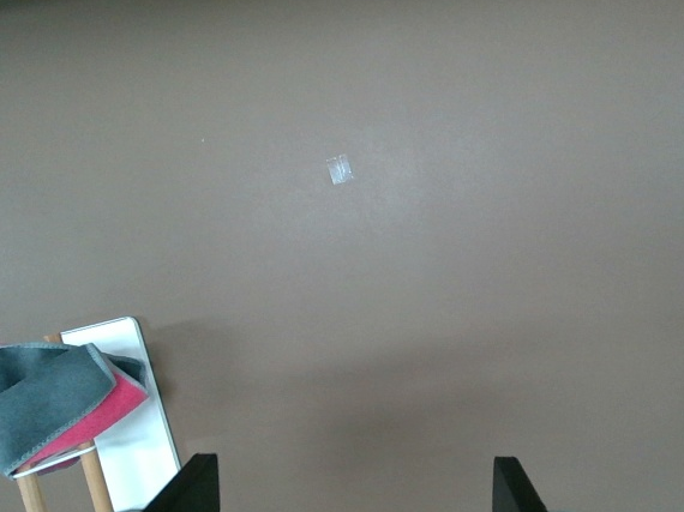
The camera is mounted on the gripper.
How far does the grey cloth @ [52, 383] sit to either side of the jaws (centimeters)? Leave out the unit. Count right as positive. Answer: -30.3
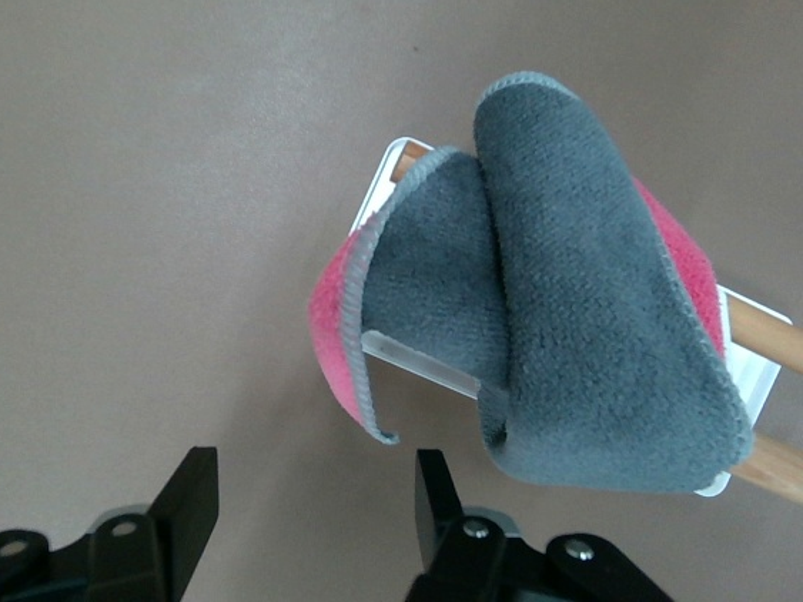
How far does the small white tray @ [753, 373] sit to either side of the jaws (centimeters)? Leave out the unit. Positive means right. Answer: 22.5
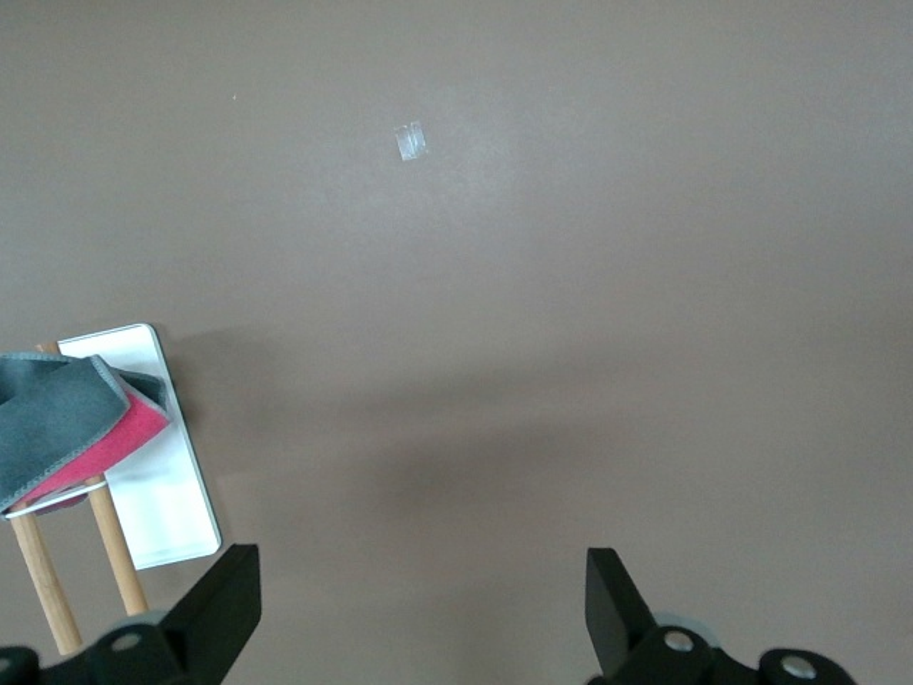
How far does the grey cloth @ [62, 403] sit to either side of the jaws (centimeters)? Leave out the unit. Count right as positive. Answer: -28.9
